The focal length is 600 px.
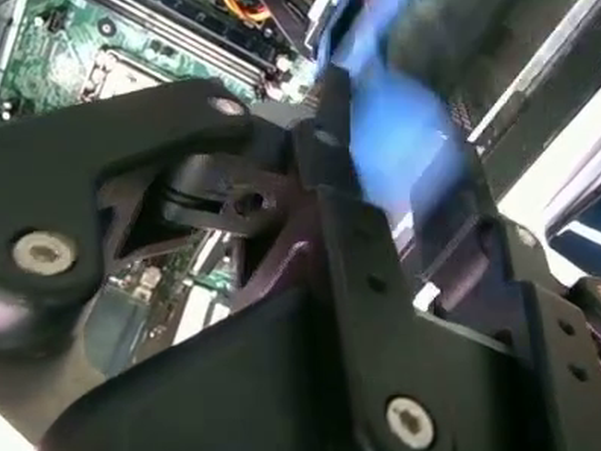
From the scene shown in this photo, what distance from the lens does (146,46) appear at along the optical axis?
382 millimetres

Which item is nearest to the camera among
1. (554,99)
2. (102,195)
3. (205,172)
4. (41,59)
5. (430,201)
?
(102,195)

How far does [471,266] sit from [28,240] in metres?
0.08

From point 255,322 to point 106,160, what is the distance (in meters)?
0.03

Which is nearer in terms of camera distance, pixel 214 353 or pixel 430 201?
pixel 214 353

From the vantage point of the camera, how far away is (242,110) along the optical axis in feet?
0.36

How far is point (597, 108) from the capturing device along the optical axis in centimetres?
39.6

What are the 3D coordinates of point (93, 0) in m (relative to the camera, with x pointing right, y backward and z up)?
(-0.125, -0.363, 0.136)

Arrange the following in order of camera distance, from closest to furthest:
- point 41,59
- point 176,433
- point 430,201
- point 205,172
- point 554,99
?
point 176,433 → point 205,172 → point 430,201 → point 554,99 → point 41,59

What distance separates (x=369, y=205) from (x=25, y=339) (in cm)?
5.4

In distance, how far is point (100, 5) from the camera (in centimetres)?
36.6

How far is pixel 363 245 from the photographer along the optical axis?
0.297ft

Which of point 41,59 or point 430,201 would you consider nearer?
point 430,201

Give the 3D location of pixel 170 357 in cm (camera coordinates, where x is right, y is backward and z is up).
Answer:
(-1.5, -7.2, -1.5)

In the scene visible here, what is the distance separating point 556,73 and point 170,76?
0.849 feet

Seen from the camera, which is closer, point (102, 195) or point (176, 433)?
point (176, 433)

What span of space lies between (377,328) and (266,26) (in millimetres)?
313

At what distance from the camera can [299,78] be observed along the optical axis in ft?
1.26

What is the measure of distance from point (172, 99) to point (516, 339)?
70mm

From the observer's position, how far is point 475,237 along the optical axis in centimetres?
12.3

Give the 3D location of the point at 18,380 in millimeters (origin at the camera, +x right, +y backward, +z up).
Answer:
(-31, -70, -17)

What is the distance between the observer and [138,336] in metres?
0.43

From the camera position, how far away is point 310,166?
110mm
